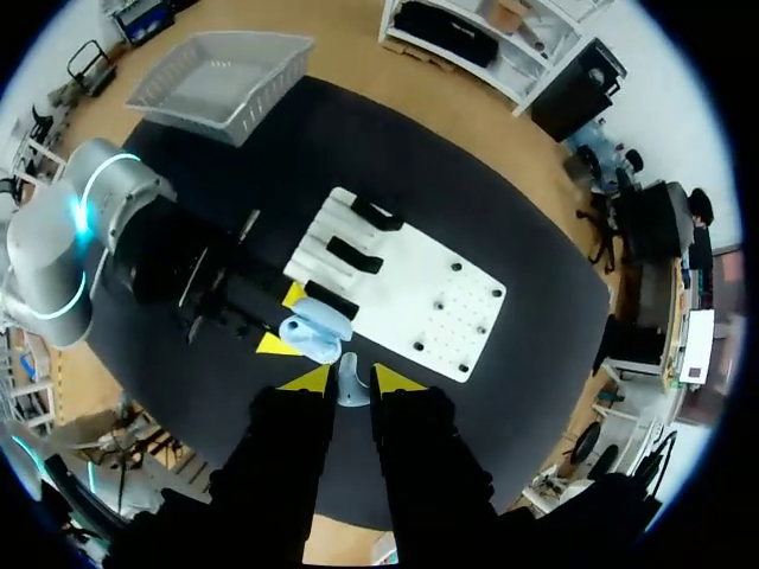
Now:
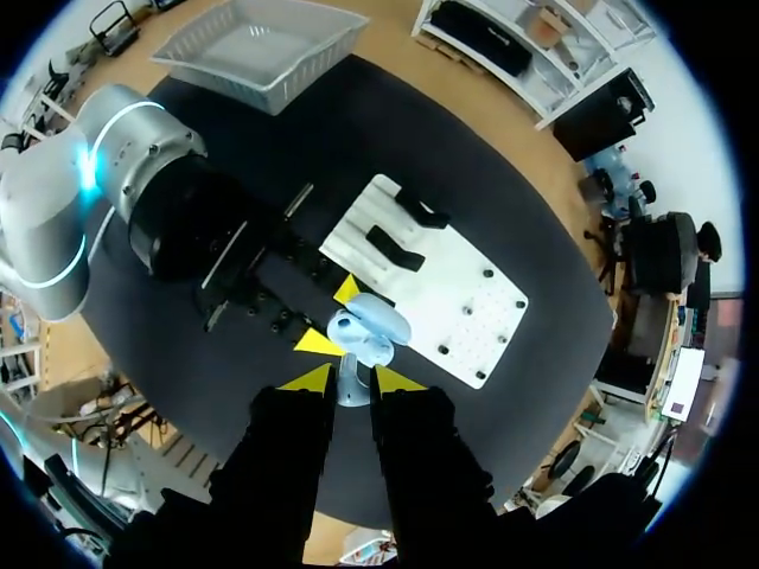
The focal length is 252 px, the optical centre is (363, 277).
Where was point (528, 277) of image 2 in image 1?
[502, 266]
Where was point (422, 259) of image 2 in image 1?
[381, 261]
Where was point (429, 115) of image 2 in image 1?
[383, 122]
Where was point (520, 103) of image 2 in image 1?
[493, 93]
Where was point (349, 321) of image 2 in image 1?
[296, 323]
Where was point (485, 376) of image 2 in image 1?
[469, 369]
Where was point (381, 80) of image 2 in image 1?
[334, 95]
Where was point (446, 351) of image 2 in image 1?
[421, 347]
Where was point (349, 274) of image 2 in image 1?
[296, 282]
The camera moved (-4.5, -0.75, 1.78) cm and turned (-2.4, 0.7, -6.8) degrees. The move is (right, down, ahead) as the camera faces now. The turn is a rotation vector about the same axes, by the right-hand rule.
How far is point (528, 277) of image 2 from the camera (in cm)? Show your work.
Same point in image 1: (502, 266)
Lens distortion: too large to triangulate
Estimated depth ≈ 33.8 cm
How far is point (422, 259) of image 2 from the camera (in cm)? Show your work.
Same point in image 1: (381, 261)
Lens distortion: small
Corrected for the turn = (381, 261) rotated by (2.4, -0.7, 6.8) degrees = (380, 252)
Disparity in x = 380 - 422 = -42 px
Pixels from centre = 380 - 363 = 17 px
Depth = (focal length · move right - pixels from centre · move ahead) / disparity = (252 · (-4.5) - 17 · 1.78) / (-42) = (-1134 - 30.26) / (-42) = -1164.26 / (-42) = 27.7 cm
